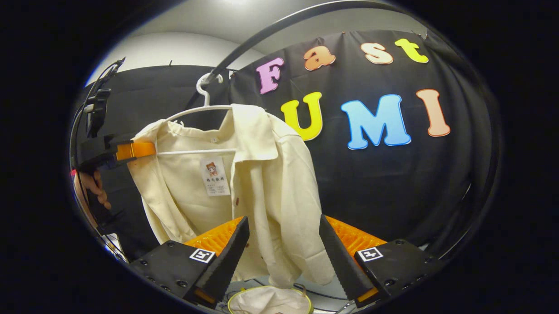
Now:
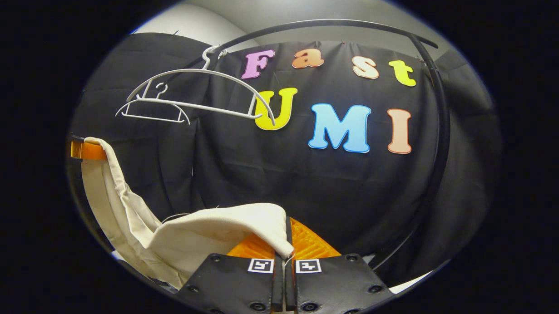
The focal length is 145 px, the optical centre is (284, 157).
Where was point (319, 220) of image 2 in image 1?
[373, 222]
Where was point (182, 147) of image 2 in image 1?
hidden
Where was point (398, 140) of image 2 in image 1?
[435, 123]
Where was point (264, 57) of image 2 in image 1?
[275, 67]
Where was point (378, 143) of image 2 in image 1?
[417, 130]
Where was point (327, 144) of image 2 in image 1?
[367, 142]
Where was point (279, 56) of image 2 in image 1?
[289, 61]
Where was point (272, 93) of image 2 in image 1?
[296, 102]
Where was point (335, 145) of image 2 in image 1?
[376, 142]
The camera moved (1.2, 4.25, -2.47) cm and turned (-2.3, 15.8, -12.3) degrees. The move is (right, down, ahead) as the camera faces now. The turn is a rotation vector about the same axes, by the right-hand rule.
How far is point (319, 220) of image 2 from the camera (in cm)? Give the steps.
In image 1: (373, 222)
Lens distortion: too large to triangulate
Depth by eye ≈ 79.5 cm
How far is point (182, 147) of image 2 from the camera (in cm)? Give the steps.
In image 1: hidden, so can't triangulate
Depth by eye ≈ 98.5 cm
